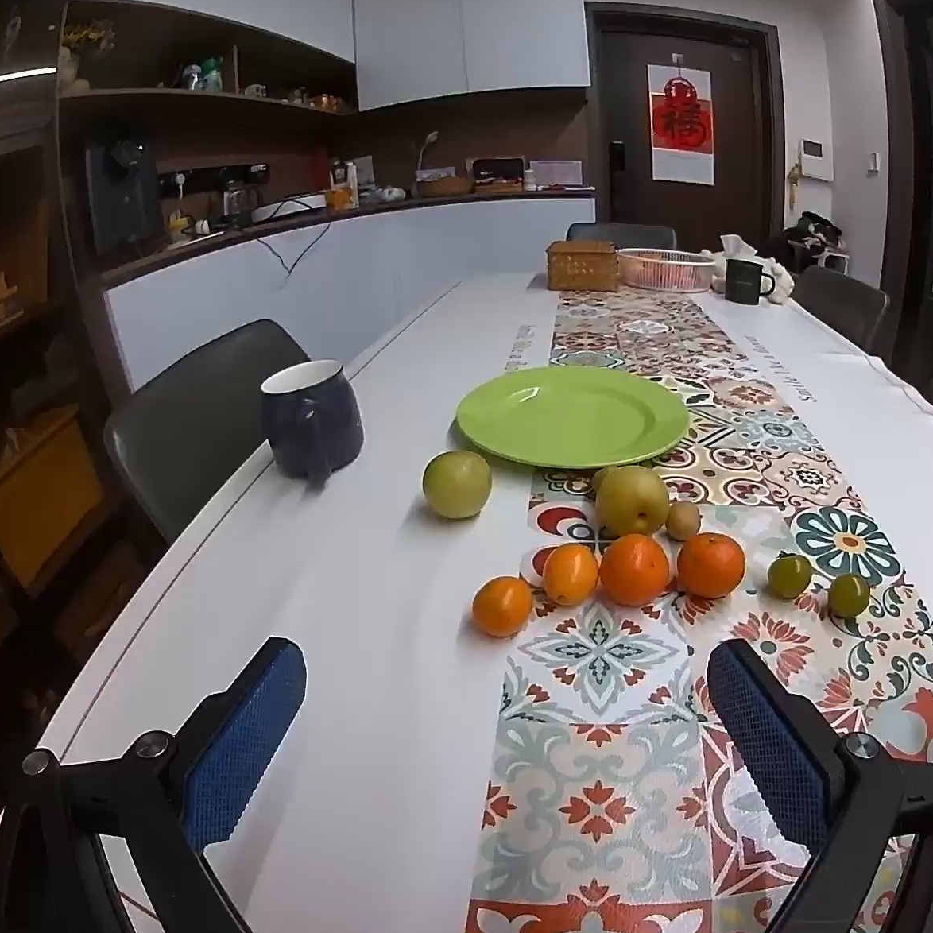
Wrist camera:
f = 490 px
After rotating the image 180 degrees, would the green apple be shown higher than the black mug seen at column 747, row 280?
Yes
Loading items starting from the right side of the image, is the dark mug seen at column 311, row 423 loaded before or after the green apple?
After
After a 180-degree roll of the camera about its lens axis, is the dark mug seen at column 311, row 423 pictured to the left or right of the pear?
Right
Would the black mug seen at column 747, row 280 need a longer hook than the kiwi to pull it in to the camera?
Yes
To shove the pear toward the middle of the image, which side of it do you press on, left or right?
Right
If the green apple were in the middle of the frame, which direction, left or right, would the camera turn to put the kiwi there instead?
Right
